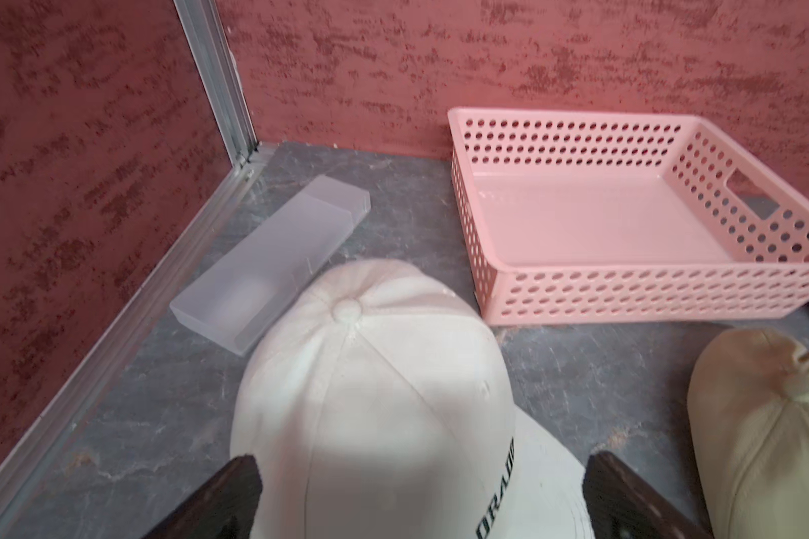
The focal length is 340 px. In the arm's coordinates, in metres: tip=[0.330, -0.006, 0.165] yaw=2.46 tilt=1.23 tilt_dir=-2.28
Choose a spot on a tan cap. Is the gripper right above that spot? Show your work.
Tan cap: at (801, 425)
Going straight down, the gripper lands at: (411, 515)
Error right in the image ≈ 0.211 m
Error up in the image ≈ 0.041 m
Image right, in the arm's axes = (cos(yaw), sin(yaw)) = (cos(2.46), sin(2.46)) = (-0.777, 0.630)
Image up, in the arm's axes = (-sin(yaw), cos(yaw)) = (-0.630, -0.777)
Move = error right · image right + error up · image up = 0.211 · (-0.777, 0.630) + 0.041 · (-0.630, -0.777) = (-0.190, 0.101) m
New position = tip + move = (0.330, -0.006) + (-0.190, 0.101) = (0.140, 0.095) m
Distance to move = √((-0.190)² + 0.101²) = 0.215 m
Lined up (within 0.02 m)? 0.215 ≥ 0.02, so no
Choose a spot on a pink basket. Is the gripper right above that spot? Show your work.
Pink basket: at (612, 230)
Going straight down, the gripper lands at: (411, 515)
Error right in the image ≈ 0.244 m
Error up in the image ≈ 0.292 m
Image right, in the arm's axes = (cos(yaw), sin(yaw)) = (cos(2.46), sin(2.46)) = (-0.777, 0.630)
Image up, in the arm's axes = (-sin(yaw), cos(yaw)) = (-0.630, -0.777)
Move = error right · image right + error up · image up = 0.244 · (-0.777, 0.630) + 0.292 · (-0.630, -0.777) = (-0.374, -0.073) m
New position = tip + move = (0.330, -0.006) + (-0.374, -0.073) = (-0.044, -0.079) m
Distance to move = √((-0.374)² + (-0.073)²) = 0.381 m
Lined up (within 0.02 m)? 0.381 ≥ 0.02, so no
